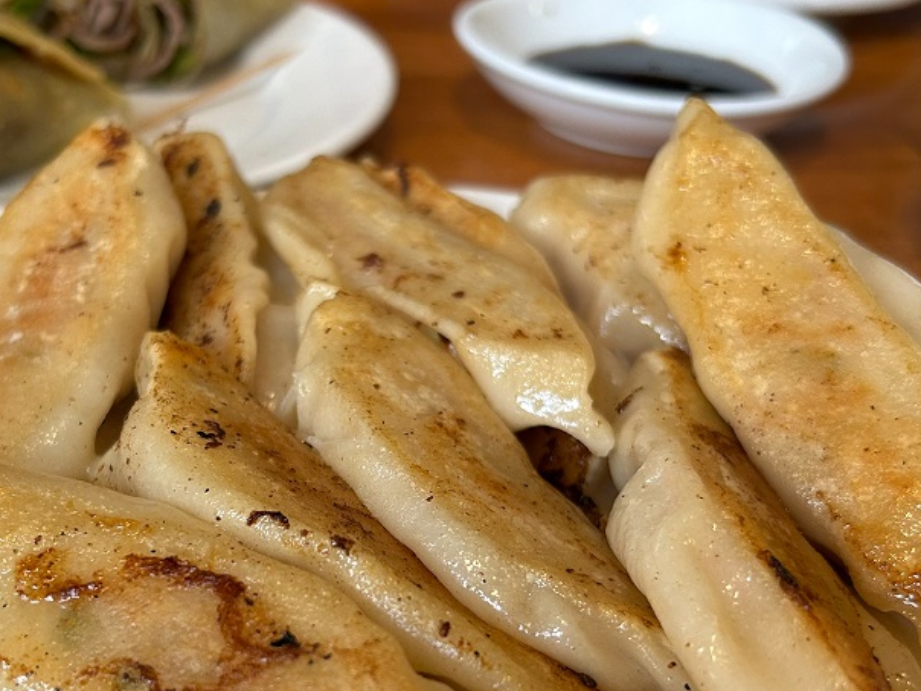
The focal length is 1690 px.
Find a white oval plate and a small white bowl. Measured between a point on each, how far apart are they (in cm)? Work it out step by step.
White oval plate: at (244, 116), depth ≈ 39.9 cm
Small white bowl: at (657, 28), depth ≈ 41.3 cm
Offset across the image ≈ 10.3 cm
Depth offset = 41.3 - 39.9 = 1.4 cm
Distance = sqrt(offset across the image^2 + depth offset^2) = sqrt(10.3^2 + 1.4^2) = 10.4 cm
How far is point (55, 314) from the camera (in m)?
0.263
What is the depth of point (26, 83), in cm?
38.2
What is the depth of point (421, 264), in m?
0.271
